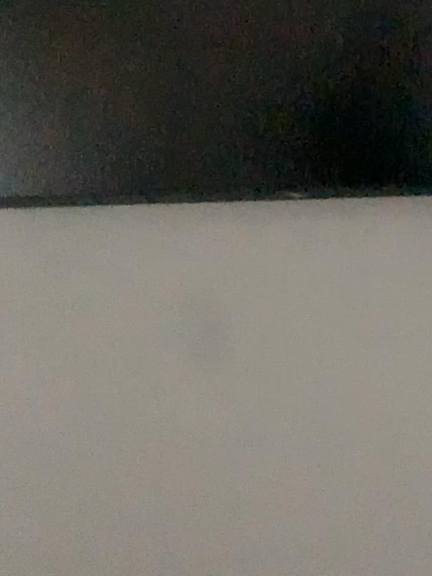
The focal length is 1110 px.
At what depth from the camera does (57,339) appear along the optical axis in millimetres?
2228

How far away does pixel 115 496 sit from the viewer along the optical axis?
89.7 inches

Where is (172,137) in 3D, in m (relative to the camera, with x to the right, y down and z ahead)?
(-0.08, -0.27, 2.01)

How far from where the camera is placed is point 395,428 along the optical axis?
2.14 meters

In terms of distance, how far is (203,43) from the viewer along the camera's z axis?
77.2 inches

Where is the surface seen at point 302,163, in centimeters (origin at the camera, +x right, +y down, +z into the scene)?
(15, -22, 197)

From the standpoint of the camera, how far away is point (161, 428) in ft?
7.32

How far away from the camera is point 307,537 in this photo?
87.5 inches

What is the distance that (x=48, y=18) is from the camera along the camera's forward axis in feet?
6.59

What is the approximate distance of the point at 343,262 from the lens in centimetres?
209

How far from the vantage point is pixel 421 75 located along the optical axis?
1895 millimetres
